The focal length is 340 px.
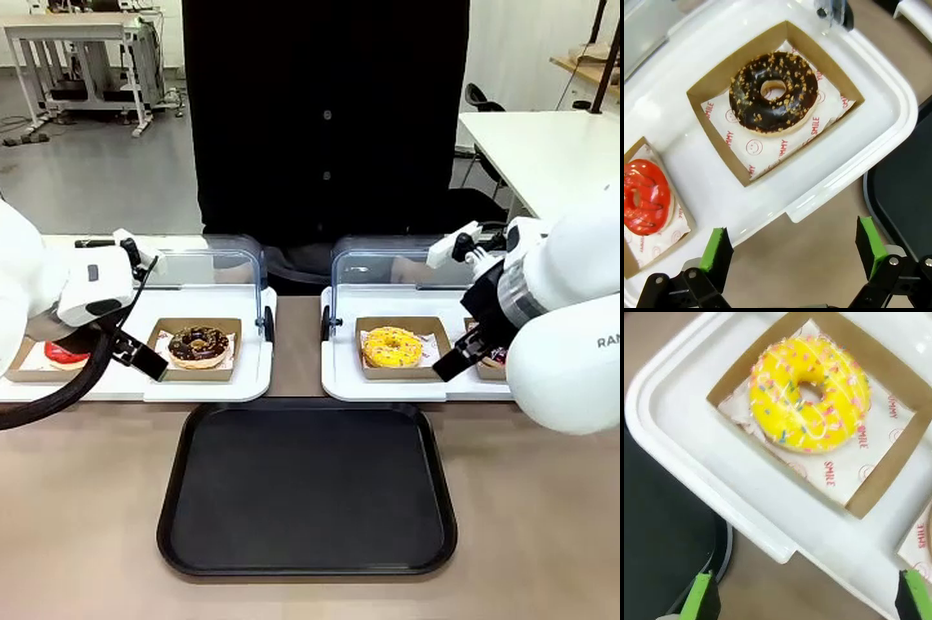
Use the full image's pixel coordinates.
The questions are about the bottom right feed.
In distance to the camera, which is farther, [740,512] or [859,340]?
[859,340]

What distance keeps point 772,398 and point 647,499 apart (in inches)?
4.91

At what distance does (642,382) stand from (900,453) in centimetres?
21.2

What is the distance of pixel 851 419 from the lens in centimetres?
24.1

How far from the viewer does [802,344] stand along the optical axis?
9.59 inches

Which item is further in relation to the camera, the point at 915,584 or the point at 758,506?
the point at 758,506

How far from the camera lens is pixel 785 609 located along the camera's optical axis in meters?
0.246

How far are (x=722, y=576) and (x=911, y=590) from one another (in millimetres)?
161

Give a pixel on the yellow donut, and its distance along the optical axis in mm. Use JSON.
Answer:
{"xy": [810, 394], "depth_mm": 260}

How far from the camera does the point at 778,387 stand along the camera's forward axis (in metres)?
0.234

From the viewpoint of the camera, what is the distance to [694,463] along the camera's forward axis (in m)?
0.243

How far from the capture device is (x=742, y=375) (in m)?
0.254

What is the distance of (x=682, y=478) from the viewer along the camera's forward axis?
239mm

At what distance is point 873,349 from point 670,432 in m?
0.179

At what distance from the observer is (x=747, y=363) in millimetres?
251

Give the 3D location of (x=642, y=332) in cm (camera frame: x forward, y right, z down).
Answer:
(27.8, -12.7, -12.3)

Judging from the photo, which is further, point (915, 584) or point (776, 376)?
point (776, 376)

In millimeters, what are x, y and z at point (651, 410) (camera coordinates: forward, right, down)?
(248, -99, -44)
